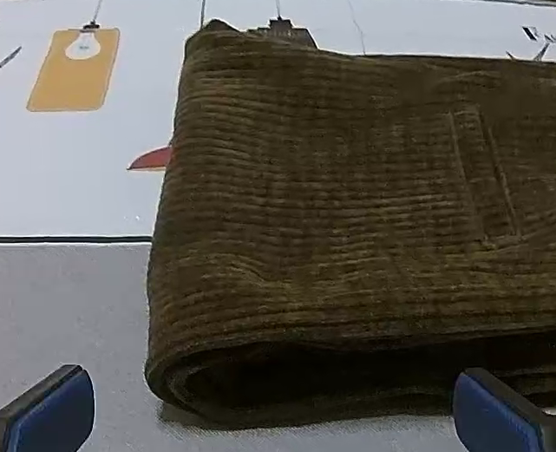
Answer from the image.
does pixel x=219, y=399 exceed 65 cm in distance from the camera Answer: No
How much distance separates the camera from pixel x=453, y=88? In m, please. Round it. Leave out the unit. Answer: 0.38
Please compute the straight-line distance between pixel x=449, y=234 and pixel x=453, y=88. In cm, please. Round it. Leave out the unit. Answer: 11
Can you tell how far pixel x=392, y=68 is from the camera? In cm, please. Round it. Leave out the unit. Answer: 39
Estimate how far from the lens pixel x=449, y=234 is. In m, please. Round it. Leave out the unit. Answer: 0.31
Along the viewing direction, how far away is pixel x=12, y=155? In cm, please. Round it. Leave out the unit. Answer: 41
